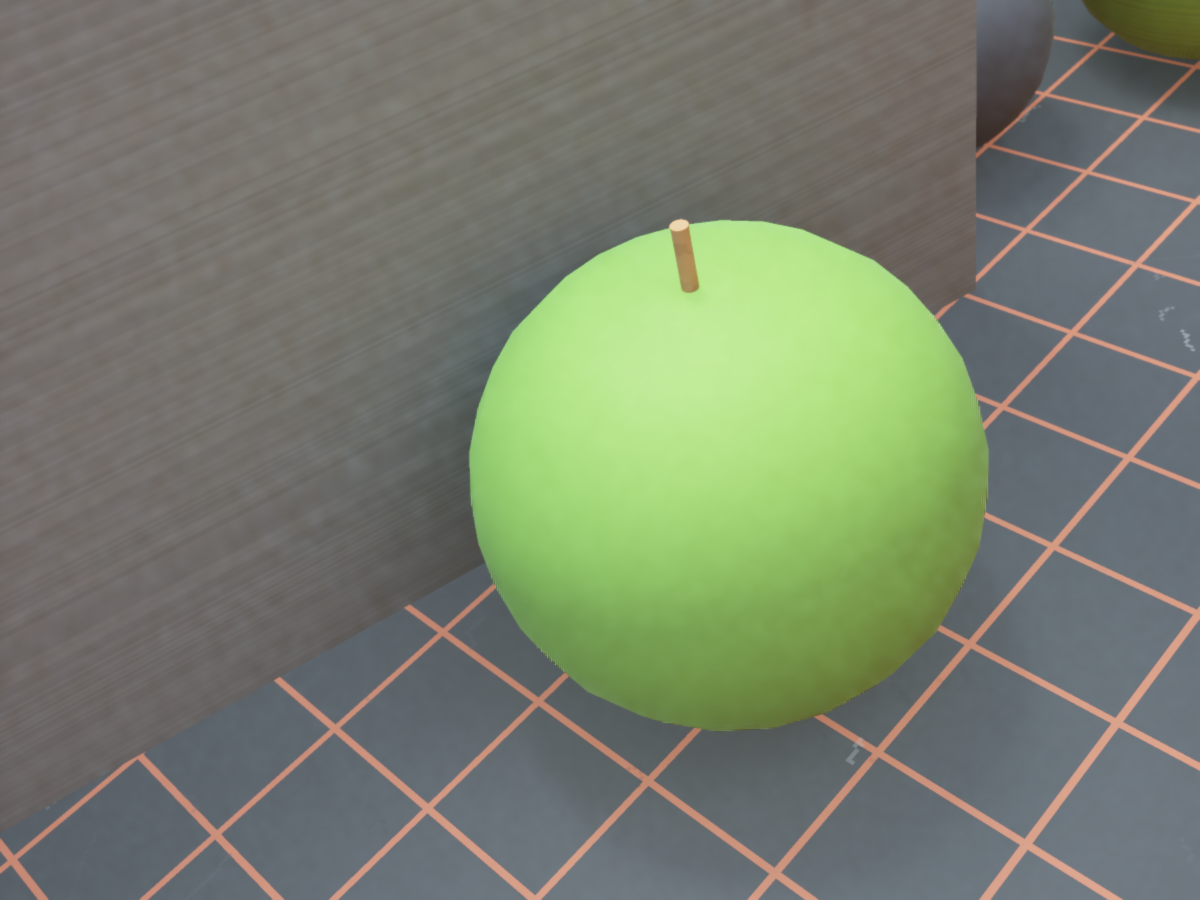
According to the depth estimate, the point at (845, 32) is 8.8 inches from the camera.
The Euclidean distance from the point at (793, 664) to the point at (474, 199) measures 3.4 inches.
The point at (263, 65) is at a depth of 6.9 inches.
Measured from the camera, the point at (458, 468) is 9.2 inches away.
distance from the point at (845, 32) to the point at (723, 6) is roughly 1.1 inches
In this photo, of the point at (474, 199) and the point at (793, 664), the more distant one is the point at (474, 199).
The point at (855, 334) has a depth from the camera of 6.8 inches.
